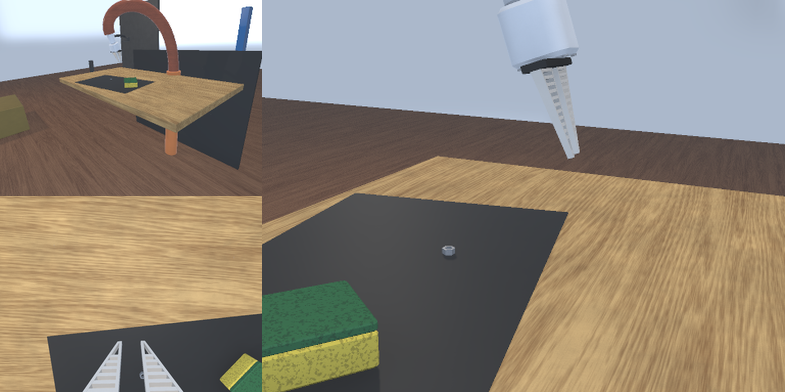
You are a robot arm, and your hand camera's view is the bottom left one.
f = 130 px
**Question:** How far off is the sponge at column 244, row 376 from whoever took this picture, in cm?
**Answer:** 21cm

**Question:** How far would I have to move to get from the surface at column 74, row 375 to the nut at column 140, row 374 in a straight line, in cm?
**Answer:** 11cm

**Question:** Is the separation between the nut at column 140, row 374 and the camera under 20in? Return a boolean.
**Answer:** True

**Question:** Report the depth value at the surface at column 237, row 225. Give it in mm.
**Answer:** 213mm

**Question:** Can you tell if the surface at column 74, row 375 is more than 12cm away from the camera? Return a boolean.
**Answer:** True

